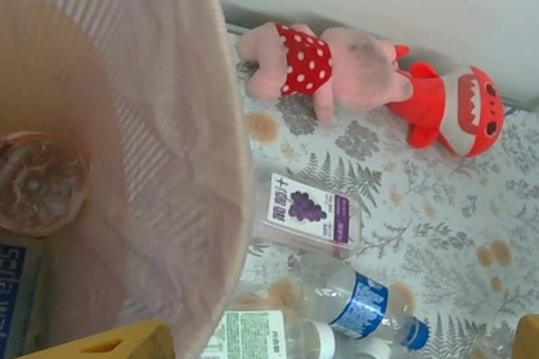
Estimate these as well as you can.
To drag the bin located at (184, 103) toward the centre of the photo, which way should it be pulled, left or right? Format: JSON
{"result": "right"}
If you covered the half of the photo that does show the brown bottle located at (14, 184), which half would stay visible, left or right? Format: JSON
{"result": "right"}
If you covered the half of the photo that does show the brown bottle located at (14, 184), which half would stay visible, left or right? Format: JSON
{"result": "right"}
